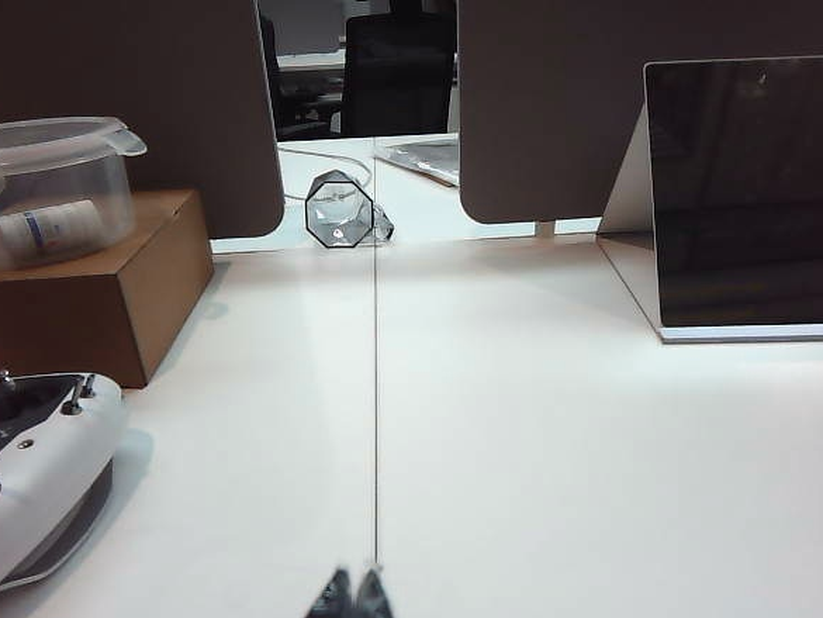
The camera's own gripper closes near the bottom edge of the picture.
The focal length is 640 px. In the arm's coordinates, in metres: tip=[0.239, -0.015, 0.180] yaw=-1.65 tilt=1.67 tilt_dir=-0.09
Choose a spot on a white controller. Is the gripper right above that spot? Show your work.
White controller: pixel (21, 480)
Going straight down, the gripper lands: below the image
Gap right in the image ≈ -0.180 m
Gap up in the image ≈ 0.175 m
Image right, in the arm's axes = (cos(yaw), sin(yaw)) = (cos(-1.65), sin(-1.65)) = (-0.079, -0.997)
Image up, in the arm's axes = (-sin(yaw), cos(yaw)) = (0.997, -0.079)
Move = gap right × image right + gap up × image up = -0.180 × (-0.079, -0.997) + 0.175 × (0.997, -0.079) = (0.189, 0.166) m
New position = tip + move = (0.239, -0.015) + (0.189, 0.166) = (0.428, 0.151) m
Distance to move = √(0.189² + 0.166²) = 0.252 m
Lined up (within 0.02 m)? 0.252 ≥ 0.02, so no
